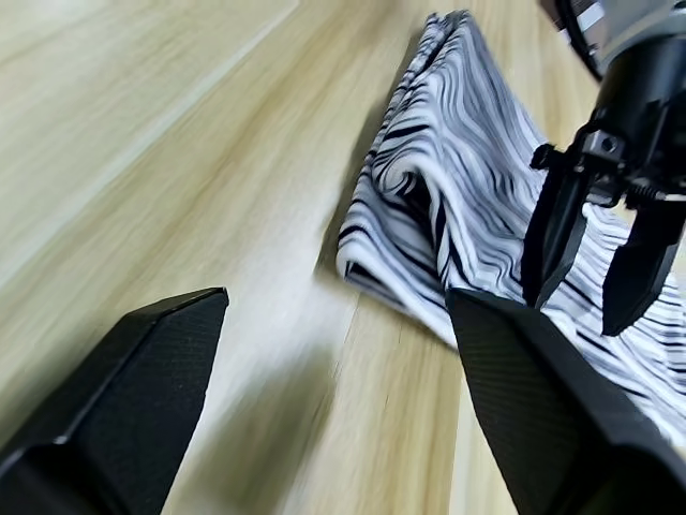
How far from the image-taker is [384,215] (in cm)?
15.7

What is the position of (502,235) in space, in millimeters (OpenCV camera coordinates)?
(99, -26, 202)

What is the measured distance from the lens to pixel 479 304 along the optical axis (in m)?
0.08

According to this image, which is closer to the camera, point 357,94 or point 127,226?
point 127,226

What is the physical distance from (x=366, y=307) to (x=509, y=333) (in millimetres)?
83

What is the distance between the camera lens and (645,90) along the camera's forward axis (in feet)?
0.50

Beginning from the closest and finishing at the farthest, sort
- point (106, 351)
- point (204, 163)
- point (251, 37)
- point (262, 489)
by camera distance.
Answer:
point (106, 351) → point (262, 489) → point (204, 163) → point (251, 37)

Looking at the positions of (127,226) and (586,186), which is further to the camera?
(586,186)

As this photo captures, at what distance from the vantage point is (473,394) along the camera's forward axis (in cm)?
8.9

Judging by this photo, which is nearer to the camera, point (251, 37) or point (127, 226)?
point (127, 226)

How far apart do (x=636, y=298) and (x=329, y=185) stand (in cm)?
17.8

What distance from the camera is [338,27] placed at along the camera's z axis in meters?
0.21

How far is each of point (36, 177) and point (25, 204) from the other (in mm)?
10

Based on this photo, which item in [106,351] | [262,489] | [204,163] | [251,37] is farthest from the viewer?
[251,37]

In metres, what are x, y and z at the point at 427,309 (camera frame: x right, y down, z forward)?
(0.040, 0.015, 0.152)

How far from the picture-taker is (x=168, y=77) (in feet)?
0.45

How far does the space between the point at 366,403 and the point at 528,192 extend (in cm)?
20.8

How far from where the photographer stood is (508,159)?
0.25 metres

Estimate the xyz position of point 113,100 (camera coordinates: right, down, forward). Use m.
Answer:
(-0.087, -0.067, 0.123)

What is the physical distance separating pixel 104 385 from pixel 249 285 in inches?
2.89

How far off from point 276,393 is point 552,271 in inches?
5.84

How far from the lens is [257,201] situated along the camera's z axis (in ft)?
0.46

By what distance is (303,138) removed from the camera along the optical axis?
162 millimetres
